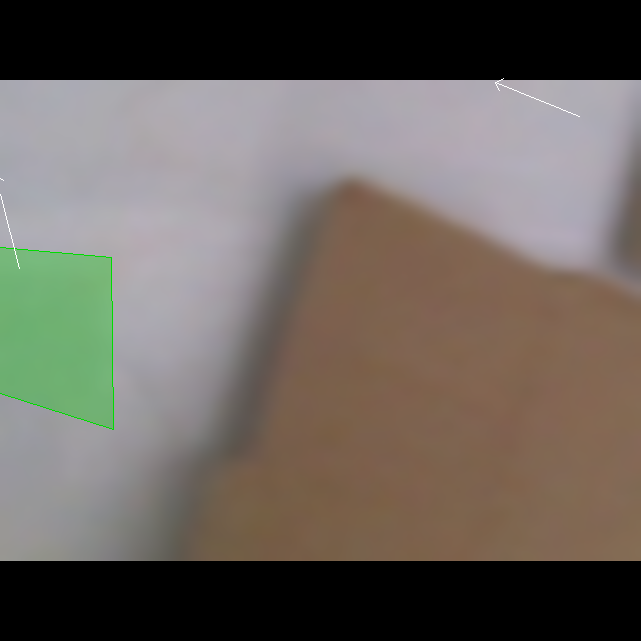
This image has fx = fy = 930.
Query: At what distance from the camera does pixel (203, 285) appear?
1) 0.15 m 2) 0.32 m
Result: 1)
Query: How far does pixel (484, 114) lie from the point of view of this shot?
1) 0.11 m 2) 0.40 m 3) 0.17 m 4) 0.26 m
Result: 3)
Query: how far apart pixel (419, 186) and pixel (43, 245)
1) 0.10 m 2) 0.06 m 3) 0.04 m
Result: 2)
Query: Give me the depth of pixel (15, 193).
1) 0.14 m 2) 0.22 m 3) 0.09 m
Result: 1)
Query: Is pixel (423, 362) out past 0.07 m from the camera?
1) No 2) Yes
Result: 2)
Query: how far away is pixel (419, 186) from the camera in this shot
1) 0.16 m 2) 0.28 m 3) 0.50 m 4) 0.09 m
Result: 1)
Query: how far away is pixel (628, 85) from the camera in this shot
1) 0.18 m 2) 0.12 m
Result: 1)
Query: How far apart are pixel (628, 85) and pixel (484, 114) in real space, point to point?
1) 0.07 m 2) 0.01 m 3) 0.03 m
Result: 3)
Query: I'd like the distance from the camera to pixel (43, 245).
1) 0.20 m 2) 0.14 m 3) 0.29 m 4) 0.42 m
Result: 2)
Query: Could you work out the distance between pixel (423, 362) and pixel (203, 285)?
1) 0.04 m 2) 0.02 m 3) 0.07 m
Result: 1)
